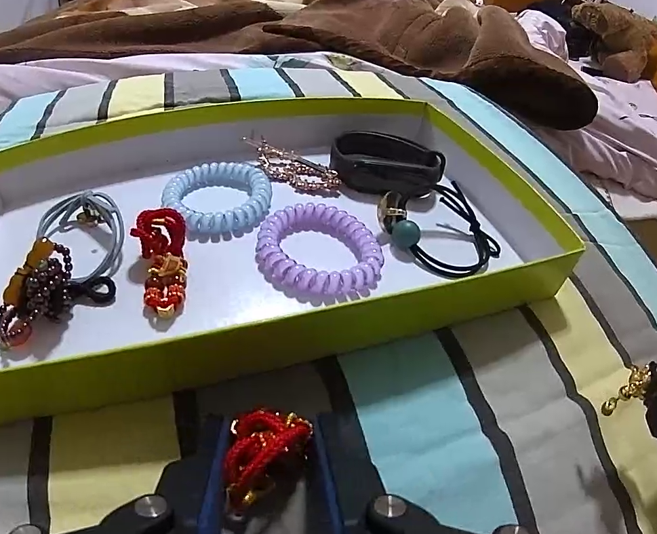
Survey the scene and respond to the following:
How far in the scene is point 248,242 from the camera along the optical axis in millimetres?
180

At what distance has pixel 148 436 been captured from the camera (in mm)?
113

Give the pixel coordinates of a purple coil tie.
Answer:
[319, 253]

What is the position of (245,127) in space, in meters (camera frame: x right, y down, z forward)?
(-0.046, -0.082, 0.228)

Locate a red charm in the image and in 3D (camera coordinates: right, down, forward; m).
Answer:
[163,260], at (-0.063, -0.004, 0.151)

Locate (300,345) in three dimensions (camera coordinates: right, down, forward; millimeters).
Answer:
(-9, 25, 130)

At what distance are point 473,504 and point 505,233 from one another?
5.98 inches

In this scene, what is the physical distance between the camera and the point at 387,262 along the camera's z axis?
7.26 inches

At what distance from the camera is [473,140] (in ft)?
0.77

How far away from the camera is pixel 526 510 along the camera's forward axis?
113mm

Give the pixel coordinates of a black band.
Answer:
[386,168]

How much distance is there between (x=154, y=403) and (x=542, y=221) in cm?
19.7

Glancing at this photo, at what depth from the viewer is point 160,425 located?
0.381 ft

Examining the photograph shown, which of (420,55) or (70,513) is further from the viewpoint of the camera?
(420,55)

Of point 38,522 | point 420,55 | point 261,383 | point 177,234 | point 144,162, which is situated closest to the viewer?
point 38,522

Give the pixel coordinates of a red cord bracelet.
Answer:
(264, 453)

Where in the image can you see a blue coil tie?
[217, 199]

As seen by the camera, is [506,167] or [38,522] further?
[506,167]

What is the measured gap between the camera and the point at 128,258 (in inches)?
6.40

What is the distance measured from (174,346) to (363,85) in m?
0.33

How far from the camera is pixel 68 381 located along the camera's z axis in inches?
3.88

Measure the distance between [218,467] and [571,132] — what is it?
70.5cm

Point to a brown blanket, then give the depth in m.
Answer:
(342, 29), 0.585 m
